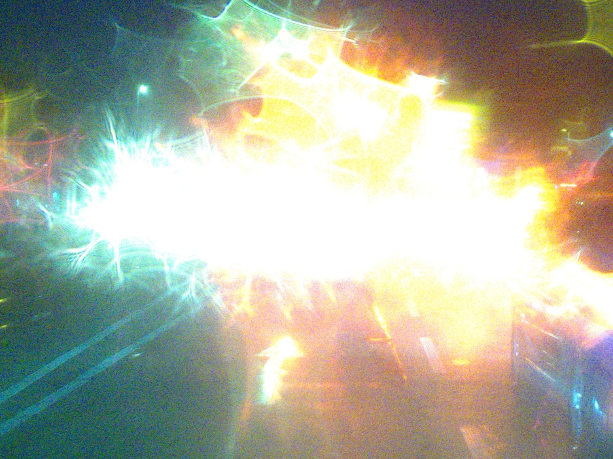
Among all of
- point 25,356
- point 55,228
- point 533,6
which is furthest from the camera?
point 533,6

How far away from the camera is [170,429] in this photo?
29.9 ft

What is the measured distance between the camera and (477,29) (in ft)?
238

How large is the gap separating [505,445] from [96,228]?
41.5 meters

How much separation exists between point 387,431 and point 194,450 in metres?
1.38

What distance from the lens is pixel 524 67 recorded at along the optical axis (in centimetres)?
7217

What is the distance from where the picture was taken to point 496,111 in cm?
7282

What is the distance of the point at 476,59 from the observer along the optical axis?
7267 centimetres

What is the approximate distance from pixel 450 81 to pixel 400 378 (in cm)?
6192

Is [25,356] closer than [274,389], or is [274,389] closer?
[274,389]

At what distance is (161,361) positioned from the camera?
13.0 metres

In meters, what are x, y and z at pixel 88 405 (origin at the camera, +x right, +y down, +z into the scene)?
(-1.67, 1.33, 10.61)

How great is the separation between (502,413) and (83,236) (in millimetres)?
33332

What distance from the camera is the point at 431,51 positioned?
2862 inches

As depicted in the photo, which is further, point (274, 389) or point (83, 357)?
point (83, 357)

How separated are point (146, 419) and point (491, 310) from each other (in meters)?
14.2

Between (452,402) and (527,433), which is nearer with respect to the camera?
(527,433)

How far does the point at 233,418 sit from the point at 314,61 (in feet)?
125

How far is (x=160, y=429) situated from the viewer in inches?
359

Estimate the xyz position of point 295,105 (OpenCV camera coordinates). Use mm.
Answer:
(-369, -4214, 47281)

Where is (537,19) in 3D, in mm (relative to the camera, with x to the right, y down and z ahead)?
(12057, -10891, 72044)

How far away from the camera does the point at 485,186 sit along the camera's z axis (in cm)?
6915

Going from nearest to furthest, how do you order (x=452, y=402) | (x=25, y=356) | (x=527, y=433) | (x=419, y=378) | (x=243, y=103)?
(x=527, y=433)
(x=452, y=402)
(x=419, y=378)
(x=25, y=356)
(x=243, y=103)
